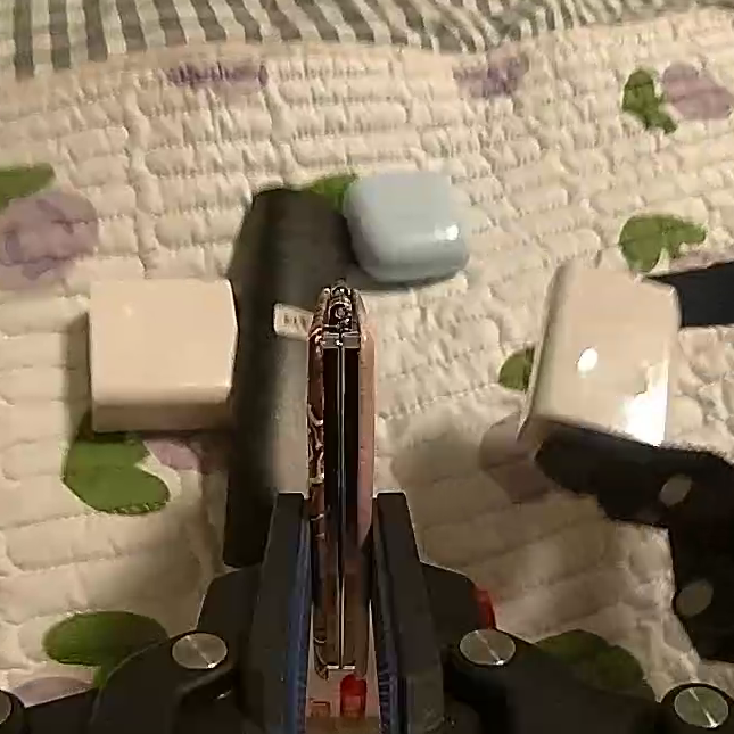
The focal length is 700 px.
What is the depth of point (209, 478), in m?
0.218
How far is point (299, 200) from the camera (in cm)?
26.6
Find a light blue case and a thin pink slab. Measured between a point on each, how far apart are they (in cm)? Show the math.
Light blue case: pixel (404, 231), depth ≈ 26.7 cm
Thin pink slab: pixel (339, 470), depth ≈ 10.2 cm
Difference across the image ≈ 6.6 cm
Depth difference = 26.7 − 10.2 = 16.5 cm
Straight-line distance = √(difference across the image² + depth difference²) = √(6.6² + 16.5²) = 17.8 cm
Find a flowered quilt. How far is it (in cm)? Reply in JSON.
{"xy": [590, 106], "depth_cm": 31.9}
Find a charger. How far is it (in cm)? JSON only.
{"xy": [601, 368], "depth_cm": 15.9}
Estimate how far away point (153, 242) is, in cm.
25.9
